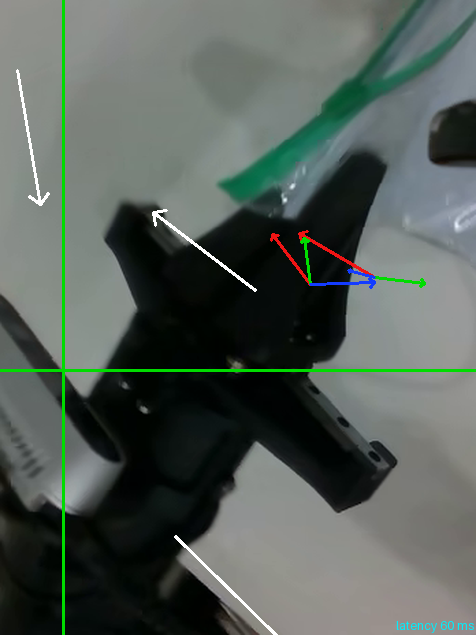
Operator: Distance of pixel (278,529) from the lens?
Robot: 59.2 centimetres.
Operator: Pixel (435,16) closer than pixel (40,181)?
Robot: Yes.
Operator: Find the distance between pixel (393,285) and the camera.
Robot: 40.0 centimetres.
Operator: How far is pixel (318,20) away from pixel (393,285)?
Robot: 13.1 centimetres.
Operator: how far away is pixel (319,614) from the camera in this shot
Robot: 63.8 centimetres.
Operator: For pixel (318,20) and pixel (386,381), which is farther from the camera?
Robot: Pixel (386,381).
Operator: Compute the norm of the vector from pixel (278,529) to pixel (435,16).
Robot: 38.9 centimetres.
